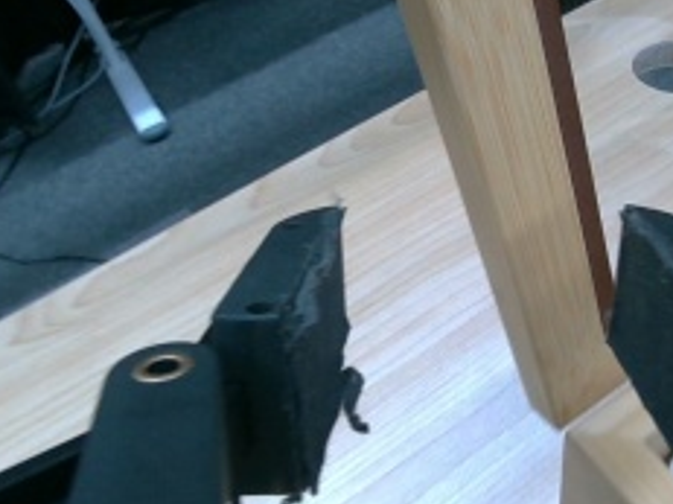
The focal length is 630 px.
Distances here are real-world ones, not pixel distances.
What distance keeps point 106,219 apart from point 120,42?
72.6 cm

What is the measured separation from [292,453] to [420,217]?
0.222 m

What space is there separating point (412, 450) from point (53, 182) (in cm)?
151.8

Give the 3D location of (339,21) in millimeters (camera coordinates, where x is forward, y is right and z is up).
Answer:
(1781, 16, 632)

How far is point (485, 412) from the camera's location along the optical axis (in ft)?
0.729

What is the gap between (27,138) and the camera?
5.634 feet

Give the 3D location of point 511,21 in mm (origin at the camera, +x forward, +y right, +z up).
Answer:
(101, 29, 38)

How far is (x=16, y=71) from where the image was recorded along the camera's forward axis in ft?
6.194

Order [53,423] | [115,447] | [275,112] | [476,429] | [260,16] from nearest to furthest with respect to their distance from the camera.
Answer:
[115,447]
[476,429]
[53,423]
[275,112]
[260,16]

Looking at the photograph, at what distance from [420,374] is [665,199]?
137 mm

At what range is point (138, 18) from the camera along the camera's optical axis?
1.974 m

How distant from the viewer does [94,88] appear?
71.51 inches

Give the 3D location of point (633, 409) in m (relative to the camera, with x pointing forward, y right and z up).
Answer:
(0.134, 0.067, -0.036)

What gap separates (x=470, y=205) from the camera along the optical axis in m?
0.122

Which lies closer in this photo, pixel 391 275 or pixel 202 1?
pixel 391 275

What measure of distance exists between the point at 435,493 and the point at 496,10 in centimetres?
16.2

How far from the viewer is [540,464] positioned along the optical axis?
20.4 cm

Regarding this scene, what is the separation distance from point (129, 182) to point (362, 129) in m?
1.247

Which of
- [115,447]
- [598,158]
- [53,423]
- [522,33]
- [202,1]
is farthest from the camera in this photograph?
[202,1]

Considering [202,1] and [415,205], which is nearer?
[415,205]

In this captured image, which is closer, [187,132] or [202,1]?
[187,132]

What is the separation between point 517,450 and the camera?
0.210m

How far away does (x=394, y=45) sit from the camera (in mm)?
1640
